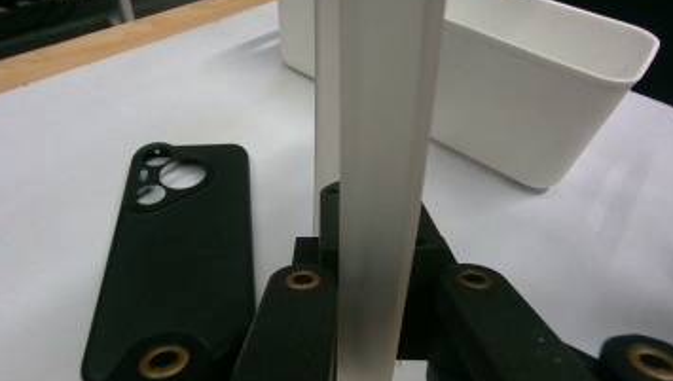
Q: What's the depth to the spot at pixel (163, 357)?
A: It's about 0.060m away.
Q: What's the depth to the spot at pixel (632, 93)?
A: It's about 0.433m away.
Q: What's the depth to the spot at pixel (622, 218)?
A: It's about 0.293m away.
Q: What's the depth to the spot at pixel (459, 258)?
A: It's about 0.253m away.
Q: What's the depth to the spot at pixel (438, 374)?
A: It's about 0.080m away.
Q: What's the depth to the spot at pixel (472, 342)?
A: It's about 0.062m away.
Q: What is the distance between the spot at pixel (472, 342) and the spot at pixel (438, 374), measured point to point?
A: Approximately 0.023m.
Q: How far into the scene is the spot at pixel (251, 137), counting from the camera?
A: I'd say 0.316m.
